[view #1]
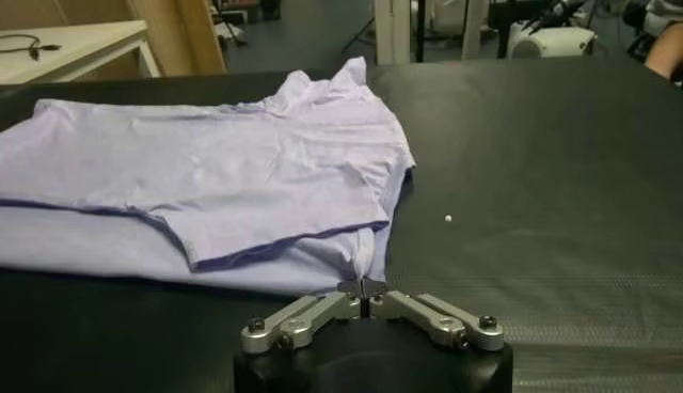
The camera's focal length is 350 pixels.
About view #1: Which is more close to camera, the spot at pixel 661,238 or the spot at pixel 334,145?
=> the spot at pixel 661,238
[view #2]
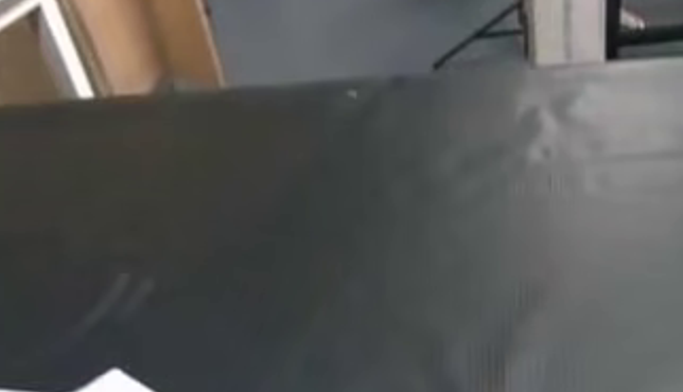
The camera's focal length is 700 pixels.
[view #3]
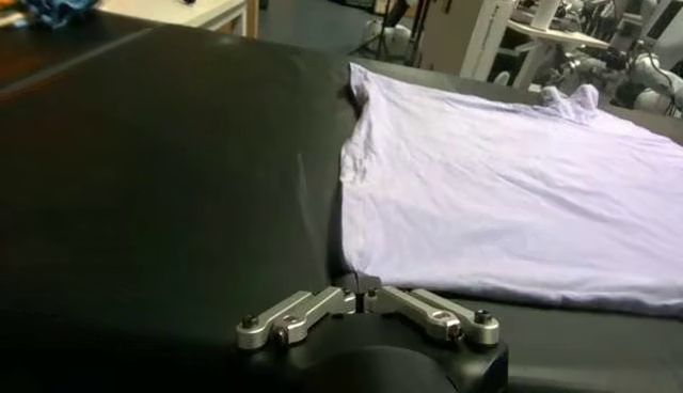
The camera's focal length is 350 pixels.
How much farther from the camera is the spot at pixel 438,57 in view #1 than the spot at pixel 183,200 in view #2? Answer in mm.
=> 2468 millimetres
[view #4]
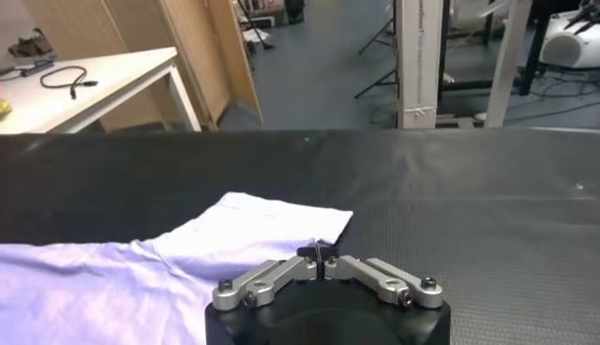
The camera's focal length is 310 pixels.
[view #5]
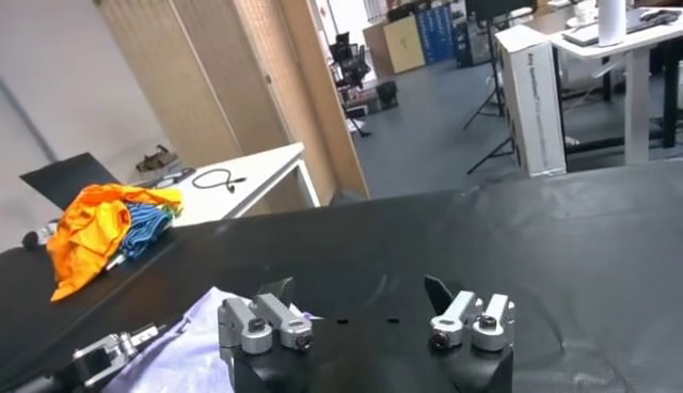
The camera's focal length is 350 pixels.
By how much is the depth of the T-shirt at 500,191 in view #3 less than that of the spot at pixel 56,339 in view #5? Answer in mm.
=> 282 millimetres
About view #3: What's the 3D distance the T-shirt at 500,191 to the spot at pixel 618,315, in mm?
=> approximately 140 millimetres
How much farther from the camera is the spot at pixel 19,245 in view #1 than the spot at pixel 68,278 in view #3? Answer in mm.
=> 103 millimetres
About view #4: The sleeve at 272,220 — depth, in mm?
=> approximately 300 millimetres
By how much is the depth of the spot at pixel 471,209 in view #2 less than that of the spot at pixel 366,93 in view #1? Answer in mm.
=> 114 millimetres
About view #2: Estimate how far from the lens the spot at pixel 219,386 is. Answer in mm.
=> approximately 304 millimetres
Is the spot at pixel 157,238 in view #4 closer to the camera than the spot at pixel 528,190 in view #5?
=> yes
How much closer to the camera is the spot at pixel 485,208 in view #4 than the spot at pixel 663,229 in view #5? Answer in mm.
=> 99 millimetres
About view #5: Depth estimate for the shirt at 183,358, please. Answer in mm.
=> approximately 414 millimetres
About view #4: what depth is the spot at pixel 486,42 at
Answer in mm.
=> approximately 2634 millimetres
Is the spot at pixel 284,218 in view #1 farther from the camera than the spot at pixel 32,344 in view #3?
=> yes
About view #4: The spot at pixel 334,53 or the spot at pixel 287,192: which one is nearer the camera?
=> the spot at pixel 287,192
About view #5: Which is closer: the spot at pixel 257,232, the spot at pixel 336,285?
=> the spot at pixel 336,285
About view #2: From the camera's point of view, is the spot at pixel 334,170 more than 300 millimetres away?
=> yes
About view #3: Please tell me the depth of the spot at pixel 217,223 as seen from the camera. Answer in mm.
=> approximately 258 millimetres
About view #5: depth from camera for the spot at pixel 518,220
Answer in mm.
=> approximately 477 millimetres
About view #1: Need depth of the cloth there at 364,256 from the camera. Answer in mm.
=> approximately 266 millimetres
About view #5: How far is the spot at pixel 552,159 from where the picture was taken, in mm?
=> approximately 1178 millimetres
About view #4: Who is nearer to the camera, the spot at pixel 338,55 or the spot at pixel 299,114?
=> the spot at pixel 299,114
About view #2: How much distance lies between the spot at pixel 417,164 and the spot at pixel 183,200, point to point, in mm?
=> approximately 147 millimetres
